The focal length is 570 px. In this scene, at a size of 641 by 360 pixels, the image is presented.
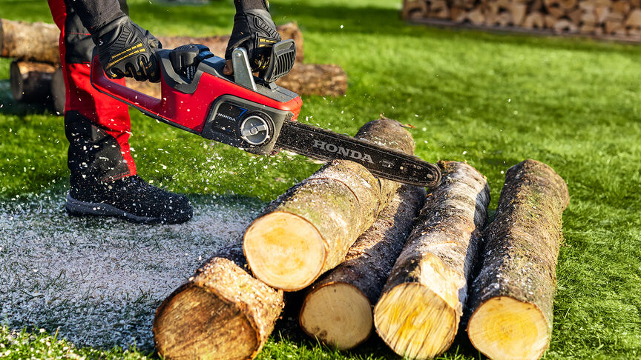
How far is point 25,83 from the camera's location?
17.1 ft

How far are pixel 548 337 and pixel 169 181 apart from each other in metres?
2.67

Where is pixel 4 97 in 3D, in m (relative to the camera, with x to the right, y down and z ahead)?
(-3.12, -0.82, 5.58)

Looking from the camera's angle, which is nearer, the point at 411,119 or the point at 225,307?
the point at 225,307

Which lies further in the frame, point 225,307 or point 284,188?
point 284,188

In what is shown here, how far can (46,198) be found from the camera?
3.57 metres

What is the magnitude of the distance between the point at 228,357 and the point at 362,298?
21.9 inches

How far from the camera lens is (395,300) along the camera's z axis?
2107mm

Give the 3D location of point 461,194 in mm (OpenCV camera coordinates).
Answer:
(778, 80, 3111)

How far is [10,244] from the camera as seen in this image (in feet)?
9.85

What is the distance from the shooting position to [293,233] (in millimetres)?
2197

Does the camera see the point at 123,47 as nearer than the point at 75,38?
Yes

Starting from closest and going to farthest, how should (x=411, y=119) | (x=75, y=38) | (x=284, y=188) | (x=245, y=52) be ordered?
(x=245, y=52)
(x=75, y=38)
(x=284, y=188)
(x=411, y=119)

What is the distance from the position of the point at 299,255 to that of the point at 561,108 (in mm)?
5741

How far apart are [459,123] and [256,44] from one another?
12.7 feet

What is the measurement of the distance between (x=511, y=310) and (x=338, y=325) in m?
0.67

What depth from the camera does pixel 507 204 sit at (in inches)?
123

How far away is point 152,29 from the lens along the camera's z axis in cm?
956

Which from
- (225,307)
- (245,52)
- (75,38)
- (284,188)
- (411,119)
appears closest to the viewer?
(225,307)

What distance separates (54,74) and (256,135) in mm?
3286

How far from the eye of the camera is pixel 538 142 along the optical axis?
5.52 metres

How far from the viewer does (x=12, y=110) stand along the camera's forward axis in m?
5.25

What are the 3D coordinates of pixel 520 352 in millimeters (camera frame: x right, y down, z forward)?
(767, 665, 2168)
